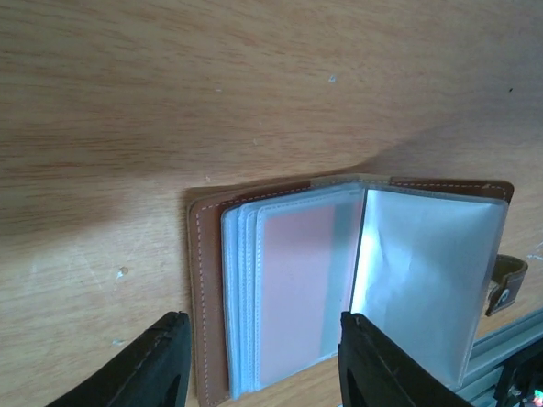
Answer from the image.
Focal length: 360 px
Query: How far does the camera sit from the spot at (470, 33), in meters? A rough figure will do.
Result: 0.19
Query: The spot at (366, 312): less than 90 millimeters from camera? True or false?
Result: False.
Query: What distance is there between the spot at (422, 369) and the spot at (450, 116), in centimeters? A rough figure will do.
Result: 17
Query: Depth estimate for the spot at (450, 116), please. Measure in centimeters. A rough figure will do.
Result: 20
